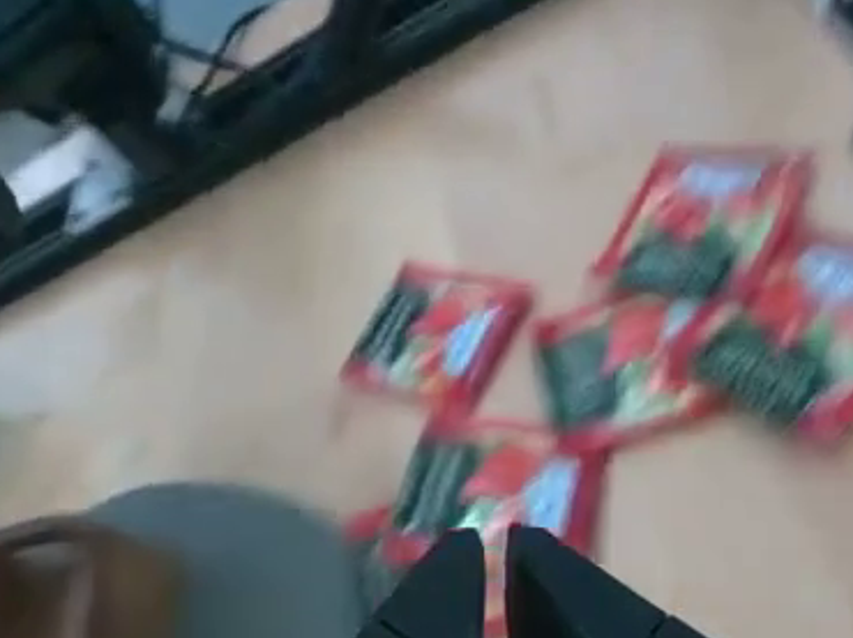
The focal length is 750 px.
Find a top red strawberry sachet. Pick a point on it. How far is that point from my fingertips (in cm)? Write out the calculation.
Where the fingertips would meet: at (486, 547), depth: about 11.0 cm
Top red strawberry sachet: at (711, 219), depth: about 29.5 cm
Ahead = object depth - fingertip depth = 29.5 - 11.0 = 18.5 cm
Right of the fingertips: about 10.6 cm
Down from the fingertips: about -9.7 cm
Distance = sqrt(ahead^2 + right^2 + down^2) = sqrt(18.5^2 + 10.6^2 + (-9.7)^2) = 23.4 cm
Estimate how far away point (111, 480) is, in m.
0.411
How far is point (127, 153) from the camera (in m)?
0.492
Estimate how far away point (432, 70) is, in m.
0.451
